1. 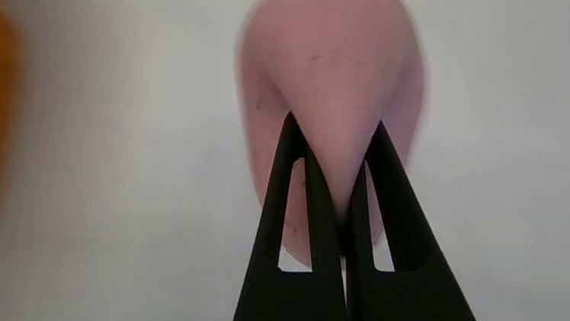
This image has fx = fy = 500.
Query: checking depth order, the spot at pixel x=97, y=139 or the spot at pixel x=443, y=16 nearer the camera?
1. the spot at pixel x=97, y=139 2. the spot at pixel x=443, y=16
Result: 1
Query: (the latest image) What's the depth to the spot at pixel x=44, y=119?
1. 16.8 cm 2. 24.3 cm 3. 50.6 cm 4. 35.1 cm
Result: 2
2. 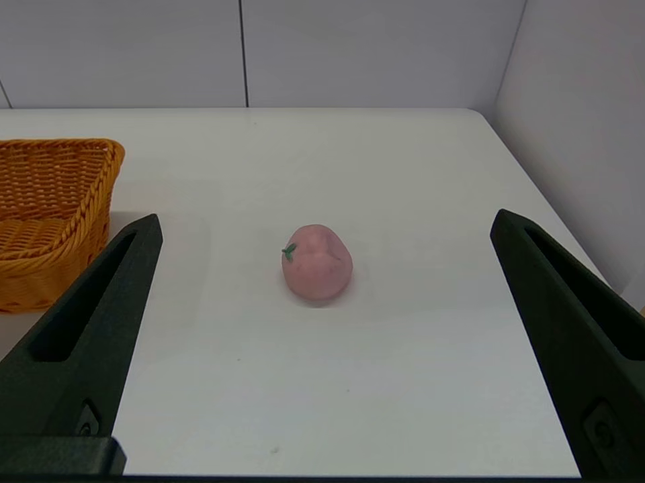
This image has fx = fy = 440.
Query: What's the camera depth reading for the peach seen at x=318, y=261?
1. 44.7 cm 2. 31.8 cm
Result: 1
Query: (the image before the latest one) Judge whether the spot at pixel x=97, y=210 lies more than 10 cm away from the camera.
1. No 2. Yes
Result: 2
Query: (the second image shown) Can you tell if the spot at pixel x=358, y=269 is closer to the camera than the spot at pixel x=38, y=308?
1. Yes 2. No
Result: 2
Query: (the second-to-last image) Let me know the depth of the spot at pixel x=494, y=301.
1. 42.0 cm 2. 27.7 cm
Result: 2
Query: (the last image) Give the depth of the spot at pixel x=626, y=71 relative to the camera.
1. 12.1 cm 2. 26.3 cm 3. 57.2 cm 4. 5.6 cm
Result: 3
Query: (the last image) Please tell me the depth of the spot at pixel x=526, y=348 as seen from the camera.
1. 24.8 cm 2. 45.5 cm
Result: 2
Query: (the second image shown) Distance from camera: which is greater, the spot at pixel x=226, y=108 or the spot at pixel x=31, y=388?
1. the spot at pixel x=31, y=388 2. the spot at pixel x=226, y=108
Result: 2
